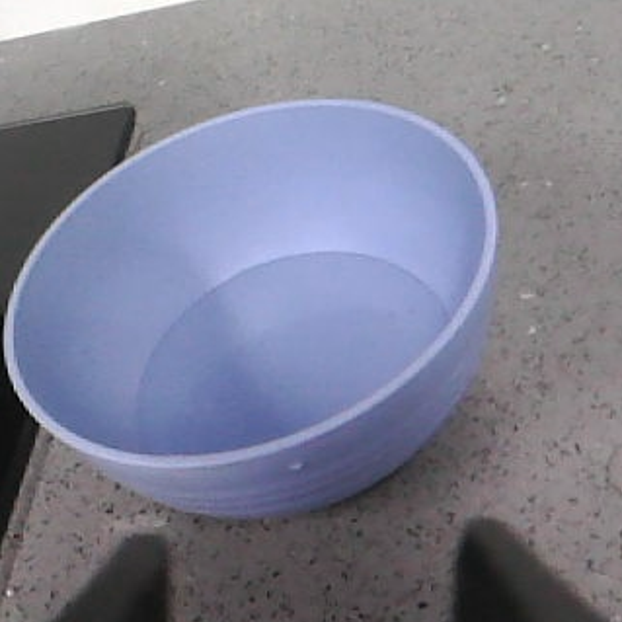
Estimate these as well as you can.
I'm curious how wide the light blue ribbed bowl near (246, 322) is. Roughly is fine. Answer: 14 cm
Where along the depth axis is the light blue ribbed bowl near (246, 322), counting from the camera? Roughly is fine. Answer: 35 cm
